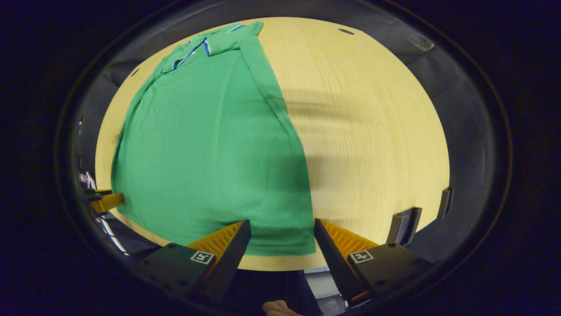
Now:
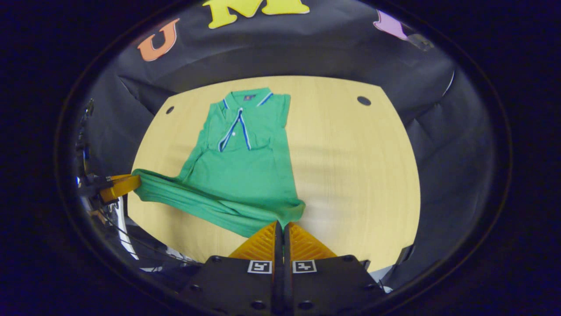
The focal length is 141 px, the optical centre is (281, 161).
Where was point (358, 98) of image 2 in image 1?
[340, 29]
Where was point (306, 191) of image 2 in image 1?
[294, 79]
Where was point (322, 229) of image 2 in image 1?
[340, 137]
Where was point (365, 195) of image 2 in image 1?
[384, 97]
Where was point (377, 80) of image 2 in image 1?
[359, 24]
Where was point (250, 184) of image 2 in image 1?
[204, 84]
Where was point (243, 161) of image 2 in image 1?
[199, 67]
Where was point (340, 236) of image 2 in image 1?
[373, 153]
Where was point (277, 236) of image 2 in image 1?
on the gripper
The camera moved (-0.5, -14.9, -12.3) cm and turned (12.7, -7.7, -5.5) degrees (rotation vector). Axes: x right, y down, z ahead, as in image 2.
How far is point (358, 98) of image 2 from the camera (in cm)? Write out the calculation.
Same point in image 1: (340, 29)
Lens distortion: too large to triangulate
Estimated depth ≈ 40.0 cm
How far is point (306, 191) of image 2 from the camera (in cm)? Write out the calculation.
Same point in image 1: (294, 79)
Lens distortion: too large to triangulate
Estimated depth ≈ 28.9 cm
